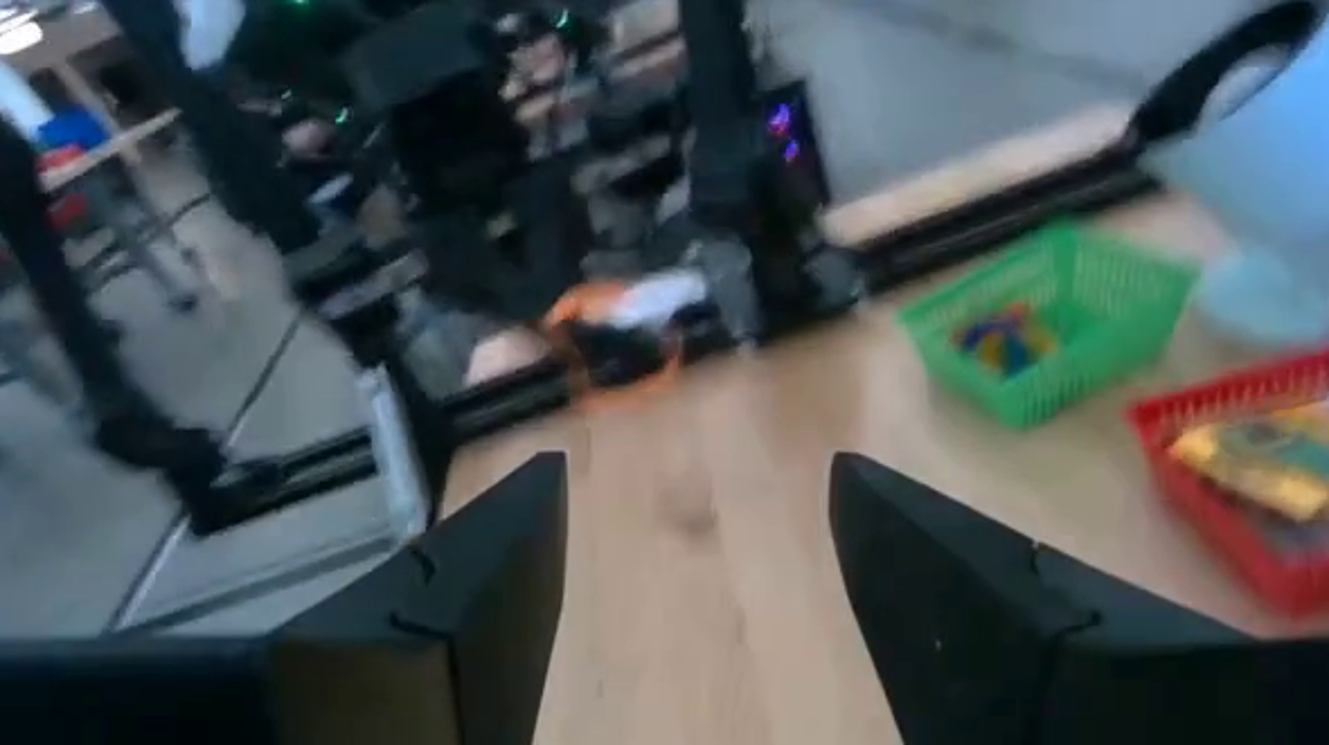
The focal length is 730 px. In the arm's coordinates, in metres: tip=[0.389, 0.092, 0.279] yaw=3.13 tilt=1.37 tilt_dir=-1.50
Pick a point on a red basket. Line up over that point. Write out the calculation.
Red basket: pixel (1305, 586)
Where the gripper would land: below the image
Error right in the image ≈ 0.192 m
Error up in the image ≈ 0.128 m
Image right, in the arm's axes = (cos(yaw), sin(yaw)) = (cos(3.13), sin(3.13)) = (-1.000, 0.012)
Image up, in the arm's axes = (-sin(yaw), cos(yaw)) = (-0.012, -1.000)
Move = error right × image right + error up × image up = 0.192 × (-1.000, 0.012) + 0.128 × (-0.012, -1.000) = (-0.194, -0.126) m
New position = tip + move = (0.389, 0.092) + (-0.194, -0.126) = (0.195, -0.034) m
Length of the move = √((-0.194)² + (-0.126)²) = 0.231 m
Lined up before the move (within 0.02 m)? 0.231 ≥ 0.02, so no
